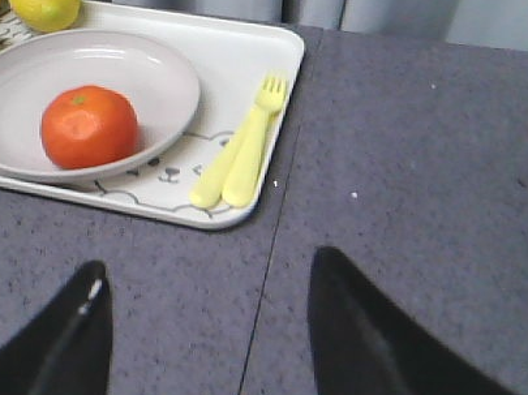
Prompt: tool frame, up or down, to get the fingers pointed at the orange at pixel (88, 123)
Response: down

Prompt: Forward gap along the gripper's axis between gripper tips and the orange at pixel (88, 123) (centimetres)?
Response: 32 centimetres

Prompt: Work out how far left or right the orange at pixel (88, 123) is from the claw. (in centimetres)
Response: left: 9 centimetres

